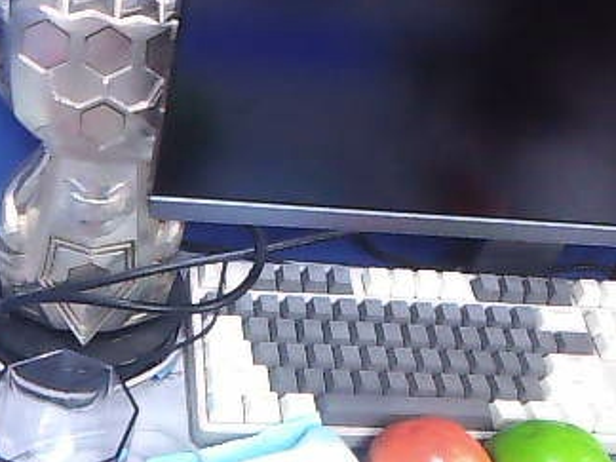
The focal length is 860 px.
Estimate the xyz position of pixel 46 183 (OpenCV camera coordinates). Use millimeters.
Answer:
(-161, -29, 517)

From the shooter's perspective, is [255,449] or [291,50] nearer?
[291,50]

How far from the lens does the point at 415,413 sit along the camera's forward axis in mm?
588

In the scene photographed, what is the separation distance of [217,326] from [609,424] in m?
0.273

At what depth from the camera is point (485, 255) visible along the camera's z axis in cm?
69.5

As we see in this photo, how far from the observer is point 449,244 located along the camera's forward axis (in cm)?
70.5

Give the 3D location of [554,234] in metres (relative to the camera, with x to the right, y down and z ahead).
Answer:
(0.144, 0.001, 0.533)

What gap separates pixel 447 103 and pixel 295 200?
0.319 feet

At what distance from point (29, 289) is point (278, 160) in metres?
0.208

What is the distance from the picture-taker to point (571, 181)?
0.504 m

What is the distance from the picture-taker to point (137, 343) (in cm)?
58.9

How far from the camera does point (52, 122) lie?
483 millimetres

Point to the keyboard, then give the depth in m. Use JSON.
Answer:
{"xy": [478, 352], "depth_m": 0.638}

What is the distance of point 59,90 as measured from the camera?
47.1 cm

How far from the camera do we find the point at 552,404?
2.052 ft

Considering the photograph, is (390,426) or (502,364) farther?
(502,364)

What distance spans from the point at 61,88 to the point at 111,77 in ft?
0.094

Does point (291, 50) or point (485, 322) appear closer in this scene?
point (291, 50)
